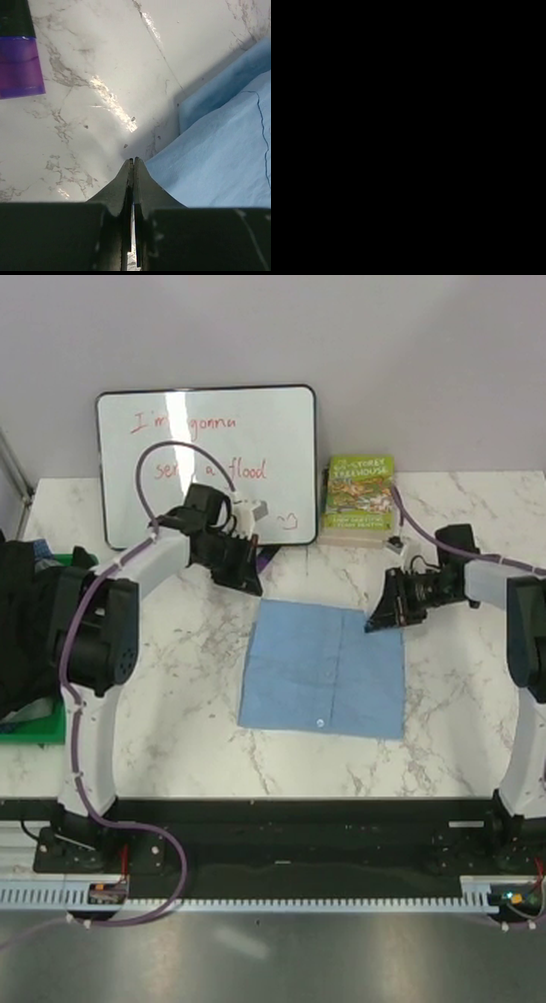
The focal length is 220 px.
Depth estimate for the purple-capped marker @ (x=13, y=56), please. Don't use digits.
Twelve centimetres.
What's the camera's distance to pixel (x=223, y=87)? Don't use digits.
Twenty-one centimetres.
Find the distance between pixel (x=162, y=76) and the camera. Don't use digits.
Eighteen centimetres.
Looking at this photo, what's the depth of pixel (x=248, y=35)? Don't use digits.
Twenty-two centimetres.
